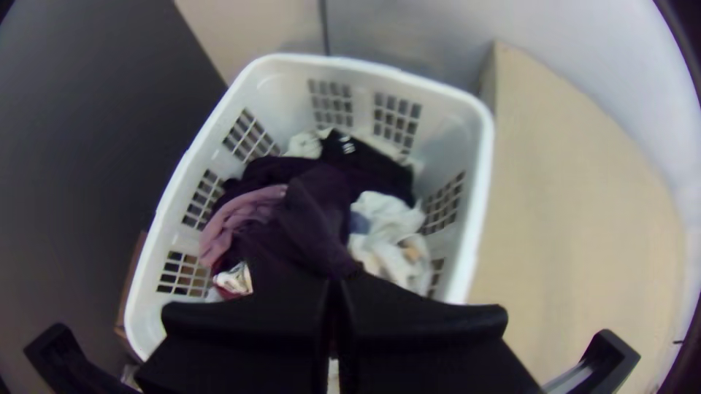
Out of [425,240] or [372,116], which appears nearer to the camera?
[425,240]

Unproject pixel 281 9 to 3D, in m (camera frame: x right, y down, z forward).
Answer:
(-0.137, -0.518, 0.521)

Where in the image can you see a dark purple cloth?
(309, 211)

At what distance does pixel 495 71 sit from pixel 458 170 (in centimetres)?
21.8

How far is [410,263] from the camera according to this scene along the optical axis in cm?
28.2

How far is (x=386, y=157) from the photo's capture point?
404 millimetres

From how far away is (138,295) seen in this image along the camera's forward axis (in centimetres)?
27.5

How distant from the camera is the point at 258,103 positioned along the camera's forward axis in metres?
0.41

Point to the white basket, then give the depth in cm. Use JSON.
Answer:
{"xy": [478, 182], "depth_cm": 25.8}

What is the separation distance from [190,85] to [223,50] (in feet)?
0.59

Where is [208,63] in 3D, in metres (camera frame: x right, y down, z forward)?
(-0.489, -0.544, 0.796)

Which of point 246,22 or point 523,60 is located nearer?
point 523,60

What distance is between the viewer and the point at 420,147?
1.353 ft

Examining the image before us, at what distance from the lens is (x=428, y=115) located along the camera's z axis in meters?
0.36

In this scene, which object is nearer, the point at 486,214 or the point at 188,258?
the point at 486,214

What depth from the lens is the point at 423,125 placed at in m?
0.38

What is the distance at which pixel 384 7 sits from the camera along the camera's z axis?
0.43 m

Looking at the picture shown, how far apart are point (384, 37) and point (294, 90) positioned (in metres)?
0.29

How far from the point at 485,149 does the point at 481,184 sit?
0.05 metres
